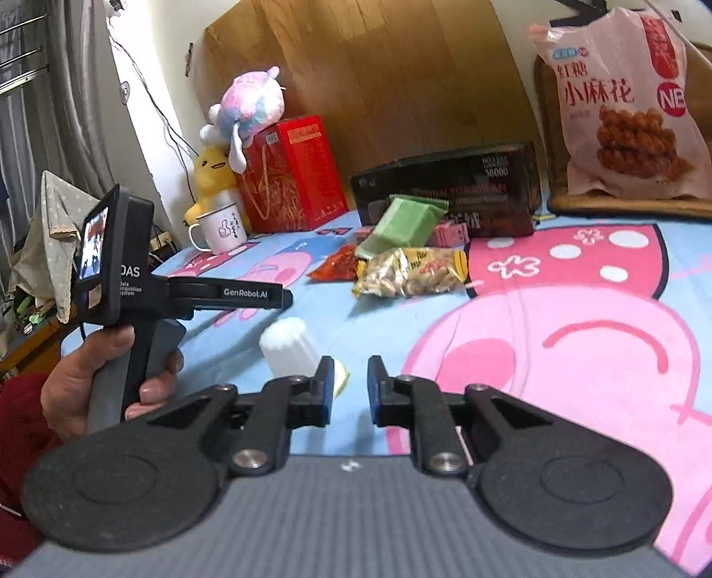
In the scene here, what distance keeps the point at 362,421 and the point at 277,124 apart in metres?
0.49

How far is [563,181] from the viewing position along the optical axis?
1.227 ft

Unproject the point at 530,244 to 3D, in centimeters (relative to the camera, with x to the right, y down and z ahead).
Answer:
(16.4, -3.6, 26.5)

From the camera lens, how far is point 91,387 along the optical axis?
6.60 inches

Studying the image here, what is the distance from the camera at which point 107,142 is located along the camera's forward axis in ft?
2.79

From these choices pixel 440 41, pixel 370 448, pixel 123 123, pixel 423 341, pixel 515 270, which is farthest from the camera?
pixel 123 123

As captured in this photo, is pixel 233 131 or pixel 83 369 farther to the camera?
pixel 233 131

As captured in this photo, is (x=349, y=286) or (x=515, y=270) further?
(x=349, y=286)

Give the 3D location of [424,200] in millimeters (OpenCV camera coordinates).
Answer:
(76, -84, 319)

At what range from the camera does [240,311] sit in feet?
1.09

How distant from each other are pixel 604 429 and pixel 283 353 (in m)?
0.17

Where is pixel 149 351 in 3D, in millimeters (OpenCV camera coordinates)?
(-137, 46, 194)

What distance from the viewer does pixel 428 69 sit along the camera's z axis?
416 millimetres

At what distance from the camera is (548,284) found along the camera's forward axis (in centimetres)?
20.2

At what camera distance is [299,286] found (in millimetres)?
345

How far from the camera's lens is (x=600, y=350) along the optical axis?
135mm

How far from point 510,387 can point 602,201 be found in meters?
0.28

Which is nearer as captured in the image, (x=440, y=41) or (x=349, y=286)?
(x=349, y=286)

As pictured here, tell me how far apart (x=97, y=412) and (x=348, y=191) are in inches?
21.88

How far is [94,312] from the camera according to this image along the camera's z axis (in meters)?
0.16

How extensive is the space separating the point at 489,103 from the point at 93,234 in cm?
50.0

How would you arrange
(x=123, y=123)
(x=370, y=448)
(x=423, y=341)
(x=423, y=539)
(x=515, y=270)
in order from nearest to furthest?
(x=423, y=539), (x=370, y=448), (x=423, y=341), (x=515, y=270), (x=123, y=123)

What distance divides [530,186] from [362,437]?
0.882ft
